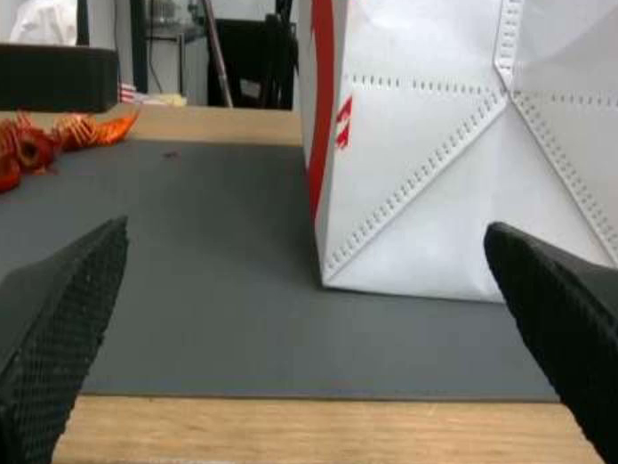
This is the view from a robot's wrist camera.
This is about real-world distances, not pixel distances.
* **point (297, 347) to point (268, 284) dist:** 5.5 cm
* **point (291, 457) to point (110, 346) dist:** 10.2 cm
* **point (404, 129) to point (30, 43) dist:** 64.0 cm
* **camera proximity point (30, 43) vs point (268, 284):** point (268, 284)
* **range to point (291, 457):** 16.4 cm
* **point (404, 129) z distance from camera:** 24.0 cm
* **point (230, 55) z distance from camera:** 267.9 cm
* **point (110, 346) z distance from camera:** 20.6 cm
